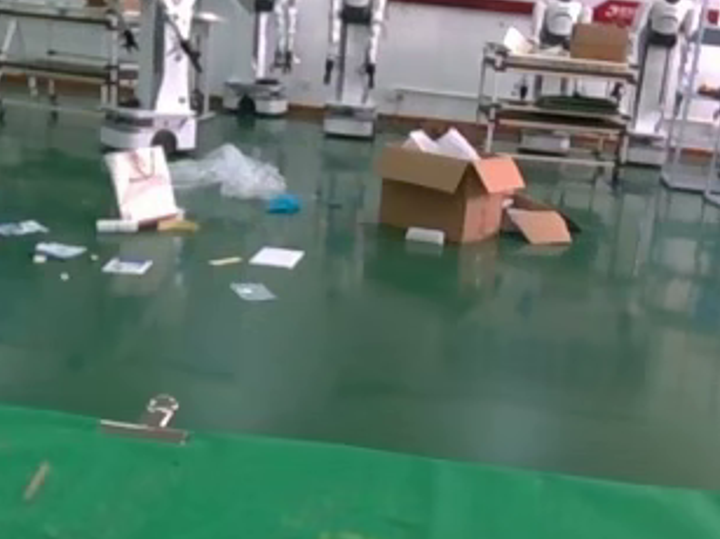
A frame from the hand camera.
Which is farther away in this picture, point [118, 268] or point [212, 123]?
point [212, 123]
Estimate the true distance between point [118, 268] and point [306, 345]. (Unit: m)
0.98 meters
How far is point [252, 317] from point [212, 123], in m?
4.04 meters
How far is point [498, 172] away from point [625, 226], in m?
1.46 meters
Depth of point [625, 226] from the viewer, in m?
5.30 meters
